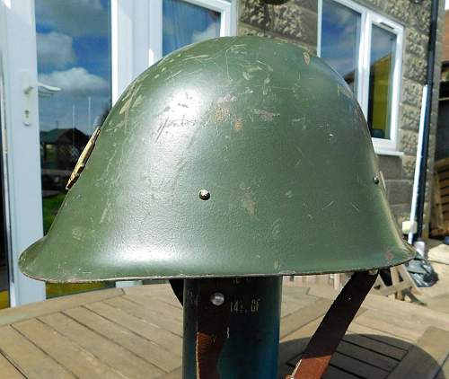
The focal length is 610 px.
How far off is the white downpipe located at [418, 163] from whoever took this picture? A rough figure will do.
About 467 centimetres
Could you estimate how far the glass window pane located at [381, 81] is from the camera? A rough figure will do.
About 436 centimetres
Let me know the depth of the window mullion located at [365, 62]. A rough figure will do.
About 411 centimetres
